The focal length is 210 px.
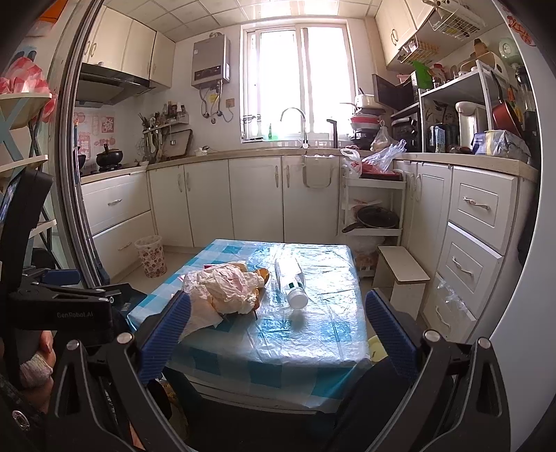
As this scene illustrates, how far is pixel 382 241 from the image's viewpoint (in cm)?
120.1

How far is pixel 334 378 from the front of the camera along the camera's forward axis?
26.7 centimetres

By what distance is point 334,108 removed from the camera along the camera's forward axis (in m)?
1.69

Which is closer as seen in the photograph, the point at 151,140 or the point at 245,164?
the point at 245,164

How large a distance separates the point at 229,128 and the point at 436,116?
173.8 centimetres

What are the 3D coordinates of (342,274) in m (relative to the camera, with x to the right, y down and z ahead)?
(0.172, 0.111, 0.549)

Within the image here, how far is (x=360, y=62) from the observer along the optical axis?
1.42m

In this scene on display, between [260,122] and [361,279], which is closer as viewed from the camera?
[361,279]

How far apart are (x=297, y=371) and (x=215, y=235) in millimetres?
1417

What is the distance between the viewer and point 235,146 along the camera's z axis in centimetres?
186.2

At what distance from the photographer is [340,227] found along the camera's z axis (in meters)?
1.39

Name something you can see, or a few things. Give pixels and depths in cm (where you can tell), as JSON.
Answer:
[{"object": "empty clear bottle", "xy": [290, 282]}, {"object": "low table", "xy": [313, 344], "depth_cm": 32.5}, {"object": "small wooden stool", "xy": [401, 269], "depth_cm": 85.3}, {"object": "patterned waste basket", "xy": [151, 256], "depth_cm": 128.8}]

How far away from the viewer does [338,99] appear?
1.65m

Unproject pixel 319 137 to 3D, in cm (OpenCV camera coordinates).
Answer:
(38.0, -86.6, 178.5)

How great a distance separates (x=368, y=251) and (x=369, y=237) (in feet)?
0.32

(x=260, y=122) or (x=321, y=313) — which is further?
(x=260, y=122)

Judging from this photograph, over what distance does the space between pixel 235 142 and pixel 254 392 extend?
1953mm

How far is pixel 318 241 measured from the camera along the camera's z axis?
1469mm
